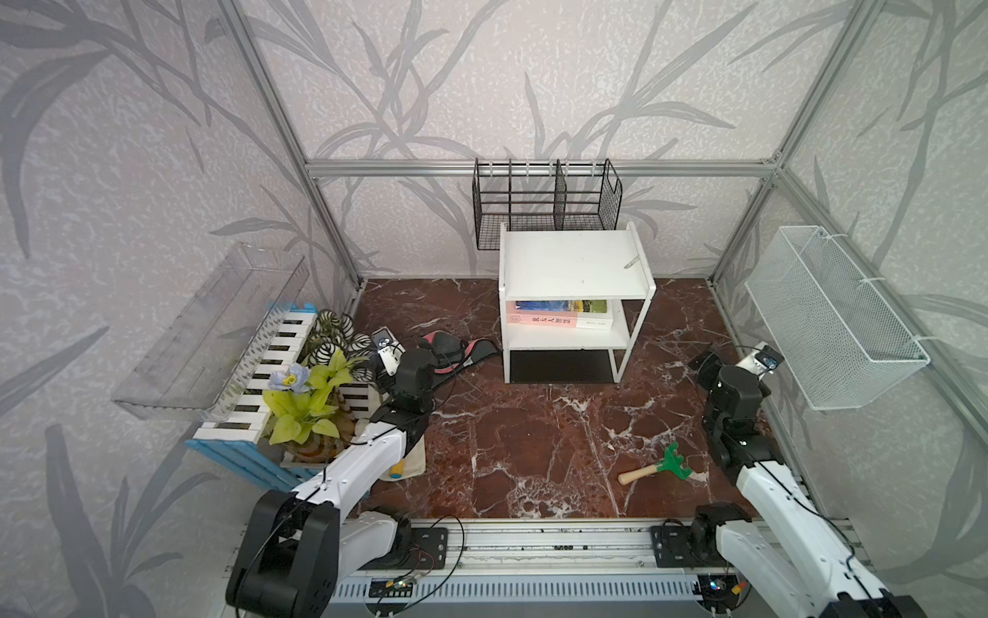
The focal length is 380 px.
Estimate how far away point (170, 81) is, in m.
0.619
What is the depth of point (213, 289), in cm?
70.5
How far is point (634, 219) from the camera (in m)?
1.117
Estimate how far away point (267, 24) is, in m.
0.745
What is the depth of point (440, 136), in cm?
92.2
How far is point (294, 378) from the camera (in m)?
0.666
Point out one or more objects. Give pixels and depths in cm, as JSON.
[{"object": "striped leaf plant", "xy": [331, 333], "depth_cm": 78.2}, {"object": "green toy rake", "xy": [673, 463], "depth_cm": 86.1}, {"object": "green artificial plant", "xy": [297, 396], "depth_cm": 72.5}, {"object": "black wire basket", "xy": [516, 192], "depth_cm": 104.4}, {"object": "white wire basket", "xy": [827, 344], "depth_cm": 80.4}]
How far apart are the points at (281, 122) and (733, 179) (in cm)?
112.2
